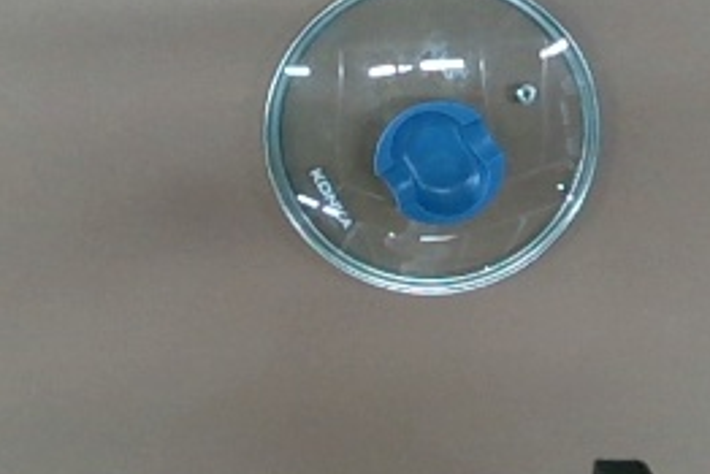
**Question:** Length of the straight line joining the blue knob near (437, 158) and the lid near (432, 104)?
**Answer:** 0.026 meters.

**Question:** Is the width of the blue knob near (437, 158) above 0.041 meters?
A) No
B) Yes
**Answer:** B) Yes

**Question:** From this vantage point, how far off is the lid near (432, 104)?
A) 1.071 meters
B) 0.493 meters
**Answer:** B) 0.493 meters

